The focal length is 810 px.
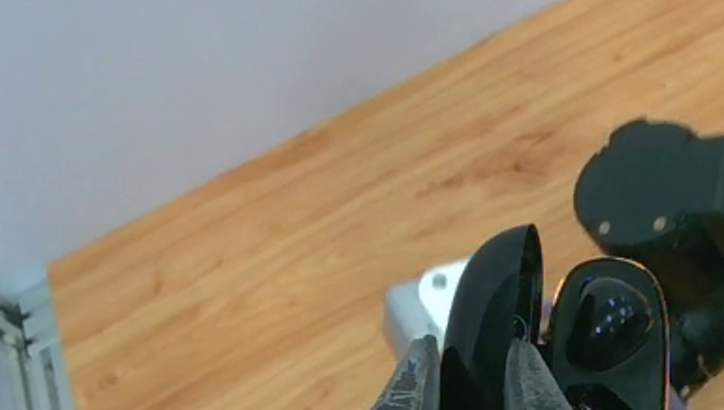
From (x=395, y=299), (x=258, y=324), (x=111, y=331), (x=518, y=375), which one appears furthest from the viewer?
(x=111, y=331)

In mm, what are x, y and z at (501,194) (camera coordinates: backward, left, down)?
(-683, -119, -9)

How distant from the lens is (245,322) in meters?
0.698

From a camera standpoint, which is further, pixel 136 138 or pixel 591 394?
pixel 136 138

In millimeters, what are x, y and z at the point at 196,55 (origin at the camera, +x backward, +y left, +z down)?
(-697, 131, -120)

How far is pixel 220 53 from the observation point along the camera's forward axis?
70.2 cm

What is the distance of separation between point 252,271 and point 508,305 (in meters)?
0.593

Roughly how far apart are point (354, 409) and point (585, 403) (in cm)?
49.5

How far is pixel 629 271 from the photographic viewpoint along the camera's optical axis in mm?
152

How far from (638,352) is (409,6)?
620mm

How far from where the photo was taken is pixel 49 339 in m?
0.783

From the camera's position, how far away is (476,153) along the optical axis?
71.5 centimetres

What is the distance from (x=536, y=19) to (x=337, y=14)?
7.85 inches

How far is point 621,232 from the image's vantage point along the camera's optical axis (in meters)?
0.287

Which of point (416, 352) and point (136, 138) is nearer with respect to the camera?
point (416, 352)

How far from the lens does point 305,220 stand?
735 millimetres

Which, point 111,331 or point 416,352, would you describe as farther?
point 111,331

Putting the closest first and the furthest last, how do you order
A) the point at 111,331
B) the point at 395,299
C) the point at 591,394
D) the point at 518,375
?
1. the point at 518,375
2. the point at 591,394
3. the point at 395,299
4. the point at 111,331

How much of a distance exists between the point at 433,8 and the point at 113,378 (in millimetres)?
422

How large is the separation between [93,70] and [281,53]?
0.149 meters

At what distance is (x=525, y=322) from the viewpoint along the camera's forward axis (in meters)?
0.145

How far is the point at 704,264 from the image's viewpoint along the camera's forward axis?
0.950 feet

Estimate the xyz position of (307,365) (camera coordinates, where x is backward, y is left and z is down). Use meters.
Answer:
(-0.655, 0.042, 0.129)
